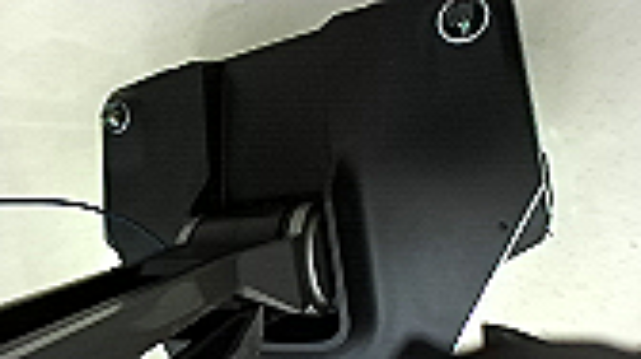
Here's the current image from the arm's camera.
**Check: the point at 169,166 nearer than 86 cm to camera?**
Yes

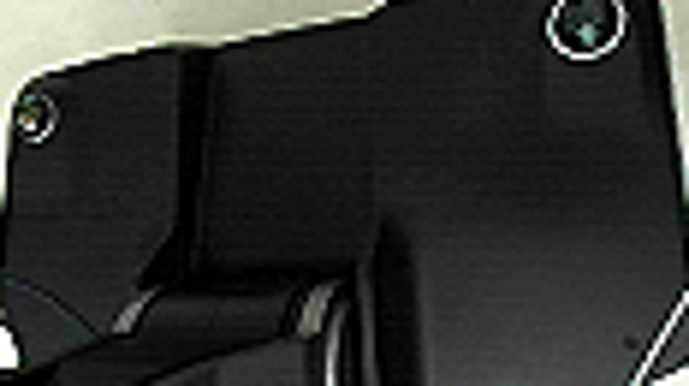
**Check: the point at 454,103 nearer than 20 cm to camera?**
No

